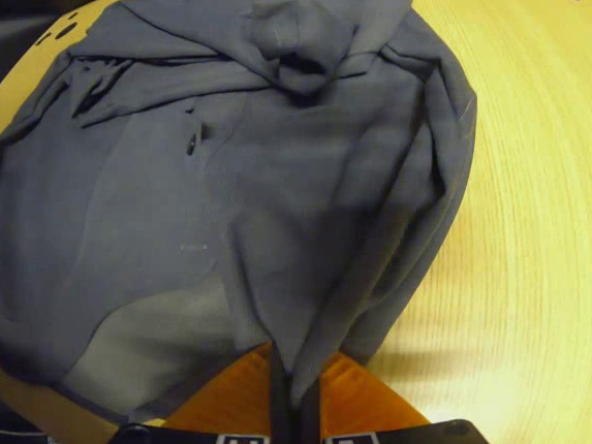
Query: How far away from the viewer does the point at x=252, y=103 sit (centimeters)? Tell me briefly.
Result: The distance from the camera to the point at x=252, y=103 is 21.0 cm.
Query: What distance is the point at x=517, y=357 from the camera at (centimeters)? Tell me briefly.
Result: The point at x=517, y=357 is at a depth of 12.2 cm.
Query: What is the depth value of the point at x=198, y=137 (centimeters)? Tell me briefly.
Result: From the lens, the point at x=198, y=137 is about 19.7 cm away.
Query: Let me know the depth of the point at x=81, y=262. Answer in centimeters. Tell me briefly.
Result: Measured from the camera, the point at x=81, y=262 is 17.1 cm away.
